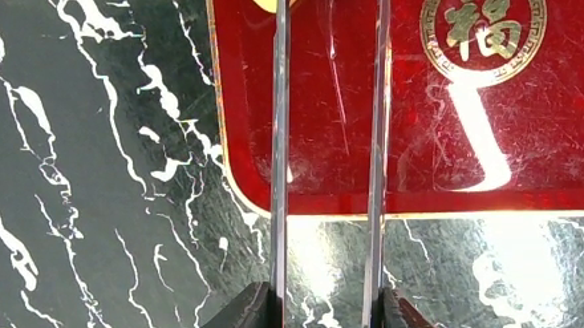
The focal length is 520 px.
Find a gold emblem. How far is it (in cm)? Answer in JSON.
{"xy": [483, 16], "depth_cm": 23.0}
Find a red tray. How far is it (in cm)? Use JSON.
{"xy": [575, 45], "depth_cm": 22.9}
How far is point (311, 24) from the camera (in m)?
0.24
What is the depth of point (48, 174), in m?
0.28
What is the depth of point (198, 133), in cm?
26.4
